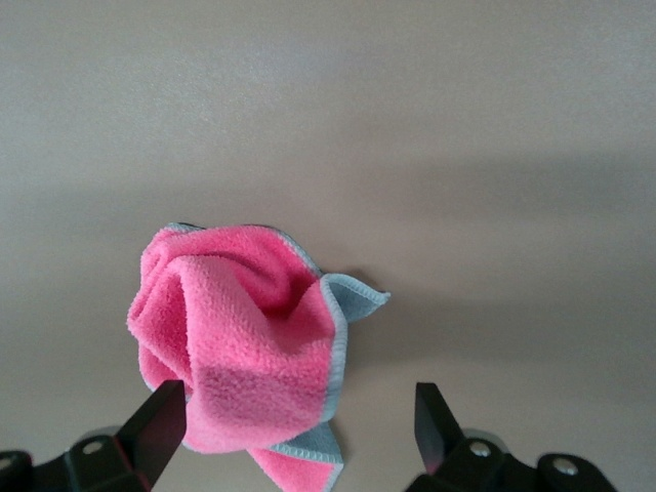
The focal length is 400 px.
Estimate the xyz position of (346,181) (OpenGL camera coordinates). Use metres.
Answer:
(0.009, 0.034, -0.209)

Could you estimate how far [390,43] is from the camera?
7.40 inches

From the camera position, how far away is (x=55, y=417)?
281mm

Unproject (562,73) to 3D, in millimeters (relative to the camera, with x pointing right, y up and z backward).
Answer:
(107, 81, -182)

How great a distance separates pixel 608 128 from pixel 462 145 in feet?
0.220

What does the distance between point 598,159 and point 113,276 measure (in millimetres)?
276

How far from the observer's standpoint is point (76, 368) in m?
0.266

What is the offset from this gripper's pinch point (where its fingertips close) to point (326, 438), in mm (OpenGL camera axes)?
(8, -59, -81)

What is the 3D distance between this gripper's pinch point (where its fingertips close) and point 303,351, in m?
0.021

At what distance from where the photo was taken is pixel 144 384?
26.3 cm

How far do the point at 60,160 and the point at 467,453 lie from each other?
0.250 metres

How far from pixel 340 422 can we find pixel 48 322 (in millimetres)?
202

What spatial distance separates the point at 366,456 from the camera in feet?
0.837

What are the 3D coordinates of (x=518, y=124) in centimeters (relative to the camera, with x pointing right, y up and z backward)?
(9.1, 6.0, -19.0)

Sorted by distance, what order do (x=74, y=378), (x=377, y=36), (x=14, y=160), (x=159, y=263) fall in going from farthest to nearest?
1. (x=74, y=378)
2. (x=14, y=160)
3. (x=159, y=263)
4. (x=377, y=36)

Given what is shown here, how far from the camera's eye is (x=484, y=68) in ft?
0.610

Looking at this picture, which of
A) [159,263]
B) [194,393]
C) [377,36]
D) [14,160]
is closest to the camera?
[194,393]

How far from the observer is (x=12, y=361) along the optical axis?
272mm

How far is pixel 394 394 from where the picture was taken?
0.240 metres

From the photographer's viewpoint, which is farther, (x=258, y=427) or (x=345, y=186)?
(x=345, y=186)

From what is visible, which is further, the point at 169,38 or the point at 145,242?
the point at 145,242

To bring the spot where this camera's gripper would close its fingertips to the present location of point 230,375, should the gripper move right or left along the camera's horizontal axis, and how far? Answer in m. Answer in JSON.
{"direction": "left", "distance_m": 0.029}

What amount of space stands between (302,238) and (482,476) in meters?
0.149

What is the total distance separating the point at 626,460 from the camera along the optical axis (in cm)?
23.1

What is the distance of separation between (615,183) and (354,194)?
0.128 meters

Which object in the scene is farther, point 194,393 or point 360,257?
point 360,257

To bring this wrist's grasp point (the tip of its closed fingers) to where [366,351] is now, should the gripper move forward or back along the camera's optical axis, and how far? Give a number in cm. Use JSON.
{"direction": "forward", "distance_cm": 7.0}
